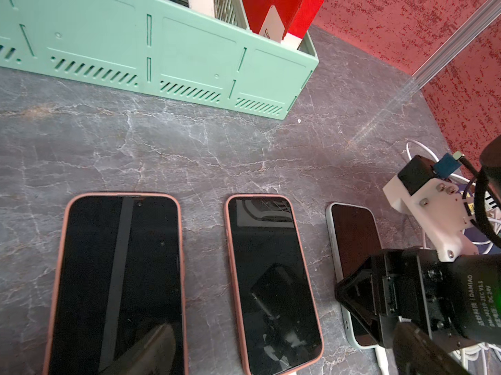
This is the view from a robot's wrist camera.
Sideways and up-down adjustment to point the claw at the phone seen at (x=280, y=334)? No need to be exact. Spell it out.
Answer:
left by zero centimetres, down by nine centimetres
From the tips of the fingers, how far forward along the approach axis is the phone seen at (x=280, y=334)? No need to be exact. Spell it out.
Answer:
seven centimetres
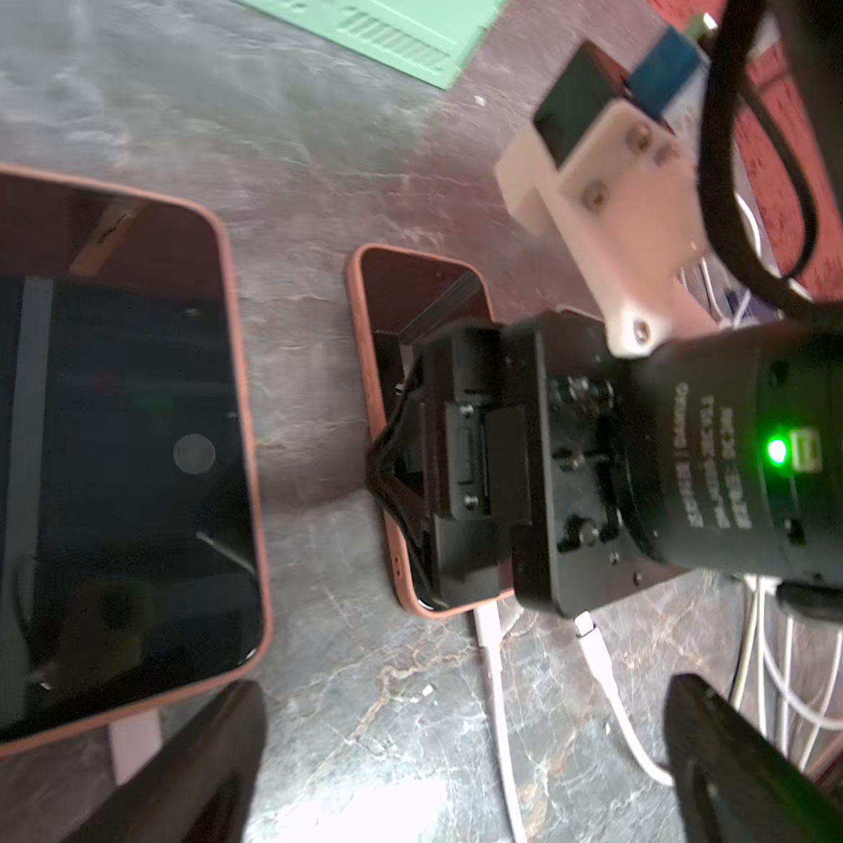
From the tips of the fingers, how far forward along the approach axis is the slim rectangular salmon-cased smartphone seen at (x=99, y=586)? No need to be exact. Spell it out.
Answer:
four centimetres
